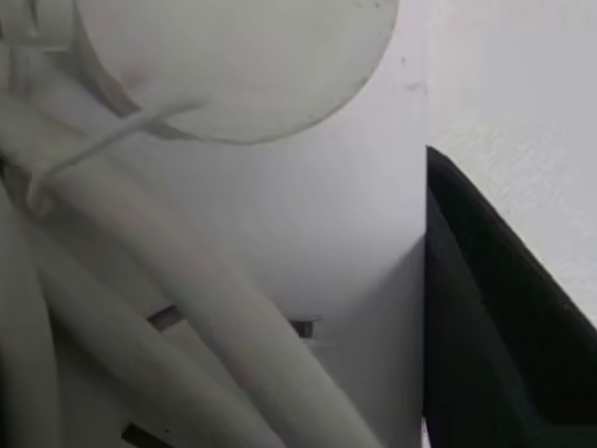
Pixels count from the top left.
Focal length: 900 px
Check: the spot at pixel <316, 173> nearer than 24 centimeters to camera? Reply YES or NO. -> YES
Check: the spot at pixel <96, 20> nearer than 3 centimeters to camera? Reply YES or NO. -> NO
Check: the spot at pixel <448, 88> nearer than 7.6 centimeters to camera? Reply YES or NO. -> NO
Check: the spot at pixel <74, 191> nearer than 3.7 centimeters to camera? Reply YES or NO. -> NO
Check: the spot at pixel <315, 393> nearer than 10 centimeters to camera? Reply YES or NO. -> YES
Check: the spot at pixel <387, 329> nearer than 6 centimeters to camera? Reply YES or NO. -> NO
